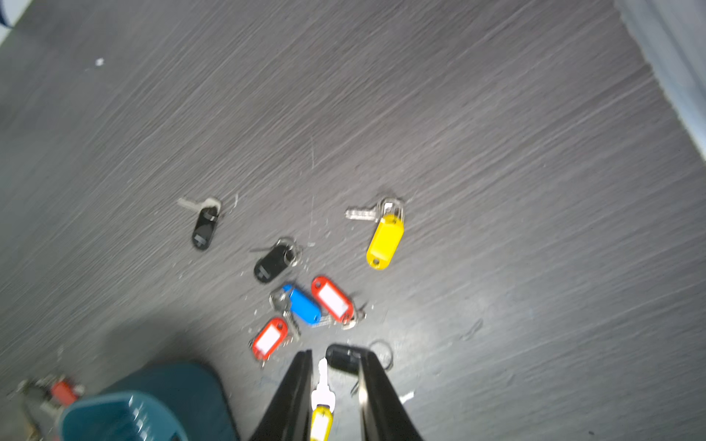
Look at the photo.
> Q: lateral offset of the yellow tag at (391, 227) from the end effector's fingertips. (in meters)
right 0.041m
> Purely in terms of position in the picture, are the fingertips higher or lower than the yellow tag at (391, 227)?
lower
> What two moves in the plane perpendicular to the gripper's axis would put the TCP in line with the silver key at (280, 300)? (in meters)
left 0.065m, then down 0.093m
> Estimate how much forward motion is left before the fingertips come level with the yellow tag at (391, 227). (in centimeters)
13.2cm
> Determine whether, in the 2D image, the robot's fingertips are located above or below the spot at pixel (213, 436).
above
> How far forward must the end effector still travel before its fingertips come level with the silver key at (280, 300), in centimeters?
13.1cm
